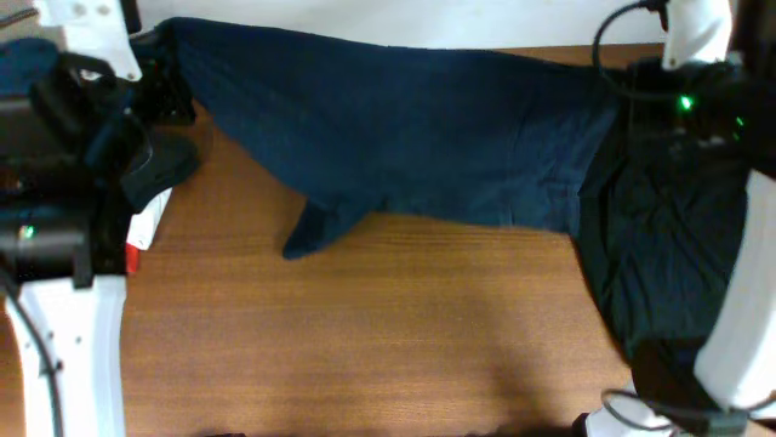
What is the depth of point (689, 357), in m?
0.474
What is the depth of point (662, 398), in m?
0.472
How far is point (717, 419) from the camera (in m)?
0.404
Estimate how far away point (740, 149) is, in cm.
37.8
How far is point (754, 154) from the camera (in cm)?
36.4
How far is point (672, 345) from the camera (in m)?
0.484
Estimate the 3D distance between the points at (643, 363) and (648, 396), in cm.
2.9
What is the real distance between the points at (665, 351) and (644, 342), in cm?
2.7
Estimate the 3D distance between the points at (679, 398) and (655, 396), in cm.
4.2
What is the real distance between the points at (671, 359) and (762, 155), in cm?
19.3
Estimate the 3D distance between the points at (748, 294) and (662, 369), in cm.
11.2
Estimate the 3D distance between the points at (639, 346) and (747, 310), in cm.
13.3
